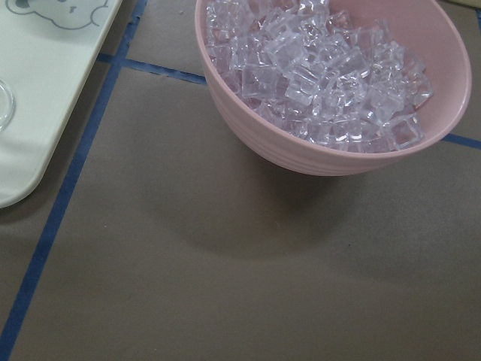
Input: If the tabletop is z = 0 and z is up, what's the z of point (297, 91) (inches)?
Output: 2.2 inches.
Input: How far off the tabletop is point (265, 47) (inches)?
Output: 2.5 inches.
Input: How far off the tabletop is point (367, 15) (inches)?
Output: 2.3 inches.
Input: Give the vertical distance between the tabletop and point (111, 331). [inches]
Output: 0.0 inches.
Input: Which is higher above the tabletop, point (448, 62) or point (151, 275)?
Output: Point (448, 62).
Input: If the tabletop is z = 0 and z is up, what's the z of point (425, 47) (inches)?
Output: 2.8 inches.
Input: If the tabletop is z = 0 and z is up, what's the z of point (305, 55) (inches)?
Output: 2.6 inches.
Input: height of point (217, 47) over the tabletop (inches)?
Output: 2.7 inches.
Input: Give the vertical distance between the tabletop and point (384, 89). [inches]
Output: 2.5 inches.
